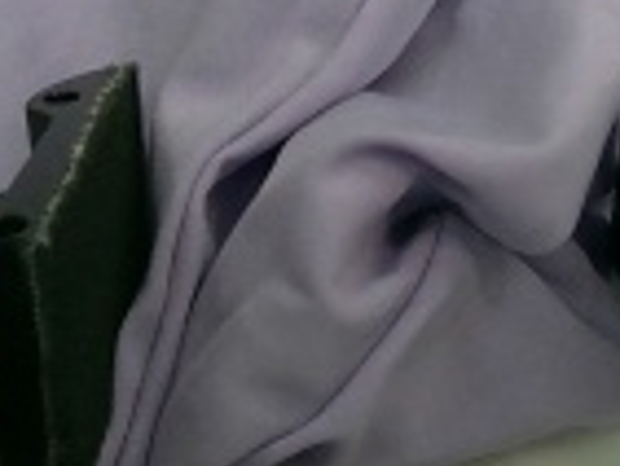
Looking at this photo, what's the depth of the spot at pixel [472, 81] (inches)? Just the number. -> 3.8
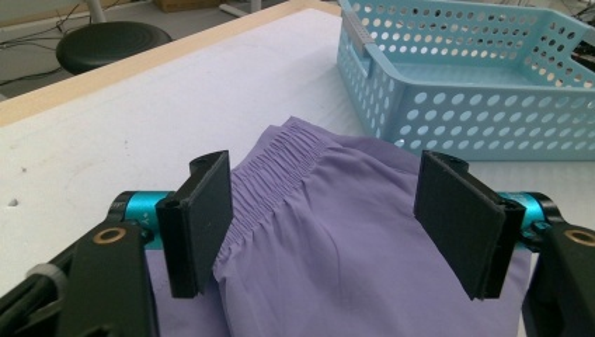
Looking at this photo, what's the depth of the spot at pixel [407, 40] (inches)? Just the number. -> 15.5
